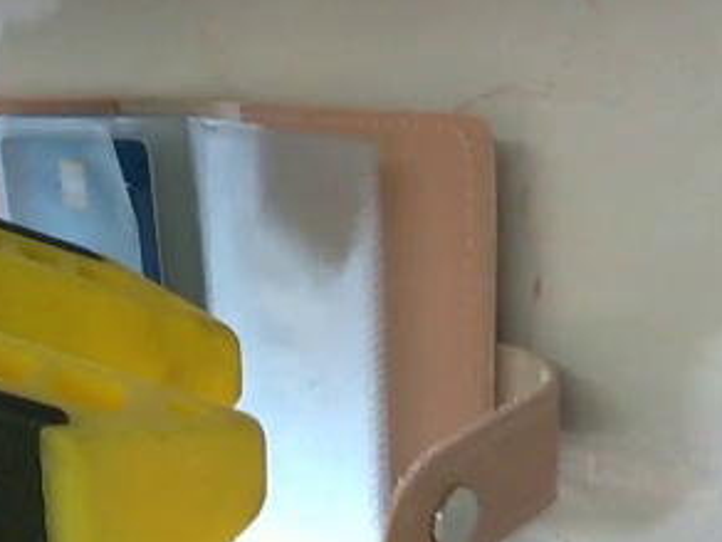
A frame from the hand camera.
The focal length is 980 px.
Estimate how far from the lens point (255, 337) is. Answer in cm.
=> 20.0 centimeters
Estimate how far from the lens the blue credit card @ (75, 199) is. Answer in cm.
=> 21.9 centimeters
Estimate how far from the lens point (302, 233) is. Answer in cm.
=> 18.7 centimeters
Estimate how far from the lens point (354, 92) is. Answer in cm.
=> 18.6 centimeters
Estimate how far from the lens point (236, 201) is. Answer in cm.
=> 19.6 centimeters
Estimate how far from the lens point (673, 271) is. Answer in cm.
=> 15.9 centimeters
